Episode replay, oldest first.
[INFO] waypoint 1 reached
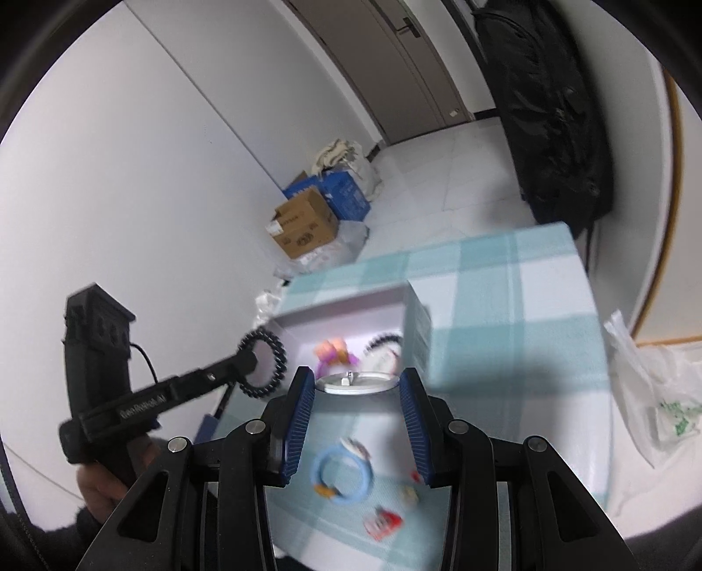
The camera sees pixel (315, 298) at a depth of sixteen inches.
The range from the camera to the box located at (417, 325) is nine inches.
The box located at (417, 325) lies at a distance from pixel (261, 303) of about forty inches.
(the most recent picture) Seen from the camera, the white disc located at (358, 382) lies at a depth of five inches.
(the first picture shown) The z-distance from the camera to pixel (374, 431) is nine inches.
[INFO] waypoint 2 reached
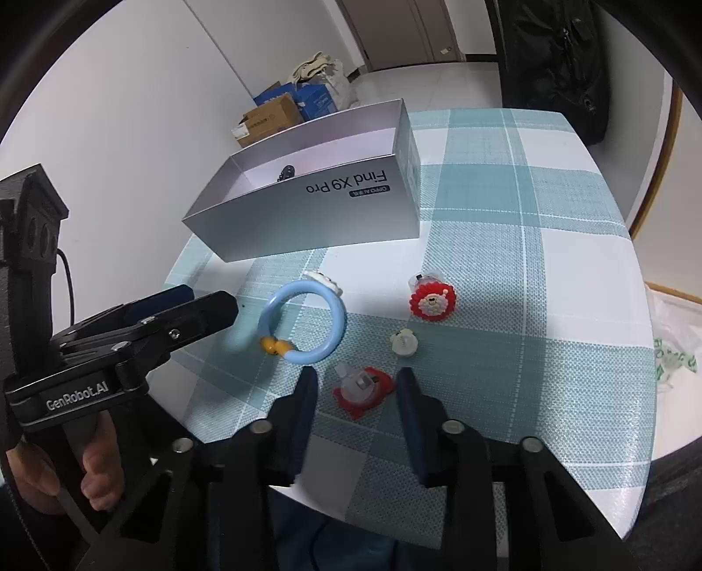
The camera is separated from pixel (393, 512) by four inches.
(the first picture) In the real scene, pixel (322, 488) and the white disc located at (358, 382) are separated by six inches, point to point.
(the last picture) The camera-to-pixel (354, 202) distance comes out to six inches.
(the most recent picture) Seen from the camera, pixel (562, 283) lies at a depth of five inches.
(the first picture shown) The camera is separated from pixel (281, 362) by seven inches.
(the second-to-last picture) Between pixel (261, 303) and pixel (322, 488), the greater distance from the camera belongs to pixel (261, 303).
